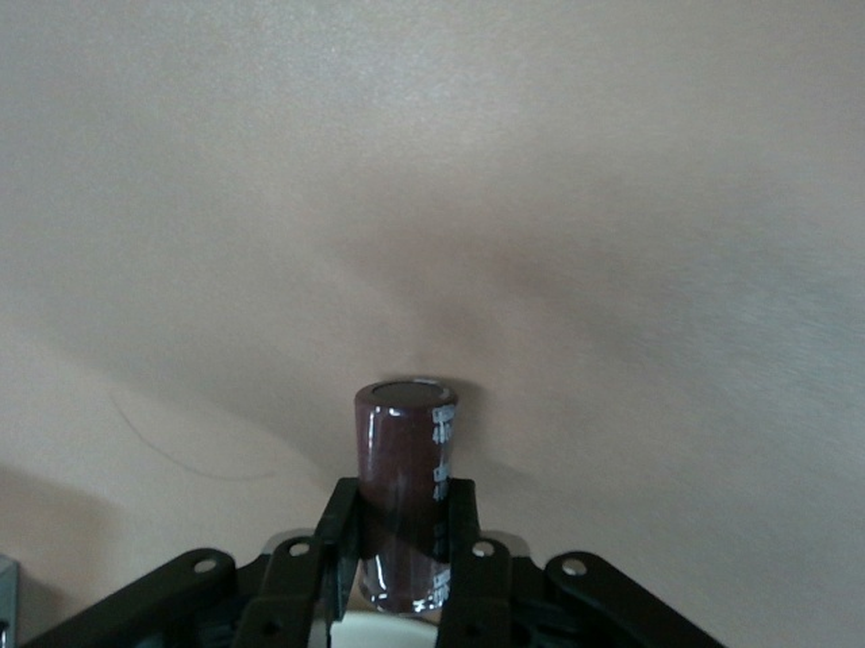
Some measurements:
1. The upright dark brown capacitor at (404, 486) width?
Best guess: 2.4 cm.
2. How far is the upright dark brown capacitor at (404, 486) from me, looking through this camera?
About 14.2 cm.
